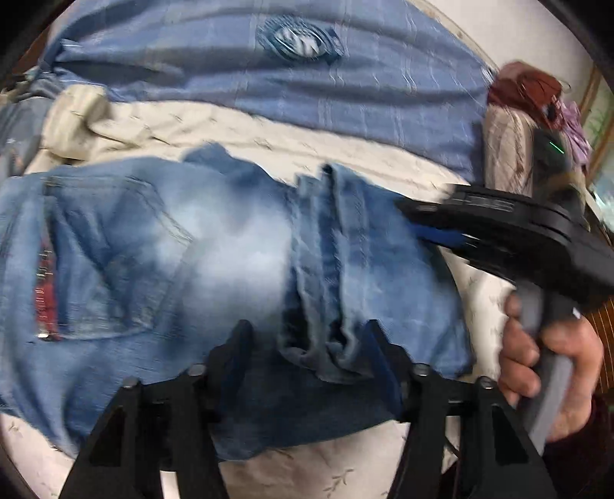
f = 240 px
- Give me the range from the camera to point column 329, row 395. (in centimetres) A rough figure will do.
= 12
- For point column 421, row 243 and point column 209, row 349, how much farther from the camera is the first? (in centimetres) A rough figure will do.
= 7
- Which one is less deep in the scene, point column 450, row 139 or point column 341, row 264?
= point column 341, row 264
